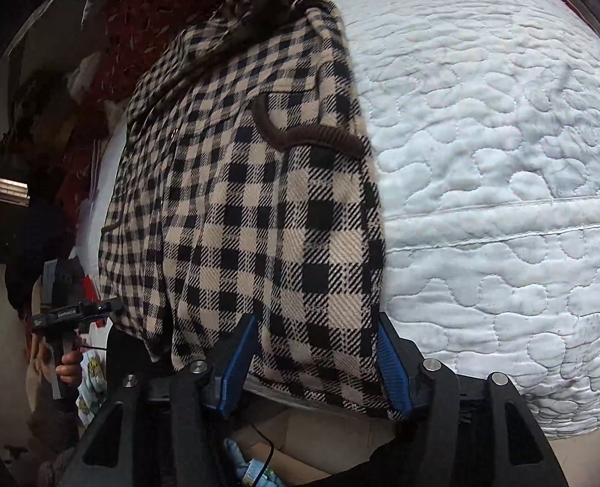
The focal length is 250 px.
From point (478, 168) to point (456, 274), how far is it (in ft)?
0.183

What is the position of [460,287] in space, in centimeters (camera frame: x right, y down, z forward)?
(7.8, 2.1, 10.0)

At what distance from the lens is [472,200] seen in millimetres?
99

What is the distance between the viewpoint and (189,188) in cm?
20.3

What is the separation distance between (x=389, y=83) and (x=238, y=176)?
0.389 feet

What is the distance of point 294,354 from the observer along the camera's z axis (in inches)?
4.37

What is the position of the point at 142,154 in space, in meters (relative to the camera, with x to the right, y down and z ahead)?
(-0.230, -0.132, 0.290)

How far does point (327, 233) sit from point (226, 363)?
6.7 cm

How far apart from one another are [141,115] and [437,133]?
40.8cm

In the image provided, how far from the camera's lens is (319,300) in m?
0.101

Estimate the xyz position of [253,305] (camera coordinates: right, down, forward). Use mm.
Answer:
(-27, 36, 139)

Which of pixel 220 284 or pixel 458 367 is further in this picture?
pixel 220 284

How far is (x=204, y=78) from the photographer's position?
22.8cm

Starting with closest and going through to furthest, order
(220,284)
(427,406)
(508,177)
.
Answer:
(427,406)
(508,177)
(220,284)

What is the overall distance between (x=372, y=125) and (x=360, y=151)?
0.129 feet

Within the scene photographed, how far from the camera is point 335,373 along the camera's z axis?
0.104 m

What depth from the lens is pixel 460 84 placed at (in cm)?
10.2

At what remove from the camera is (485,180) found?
0.095 m

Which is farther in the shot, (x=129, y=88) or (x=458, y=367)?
(x=129, y=88)

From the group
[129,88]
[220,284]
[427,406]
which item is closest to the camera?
[427,406]

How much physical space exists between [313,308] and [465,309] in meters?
0.075

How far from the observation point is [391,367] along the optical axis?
7.8cm

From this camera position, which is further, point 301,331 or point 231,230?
point 231,230
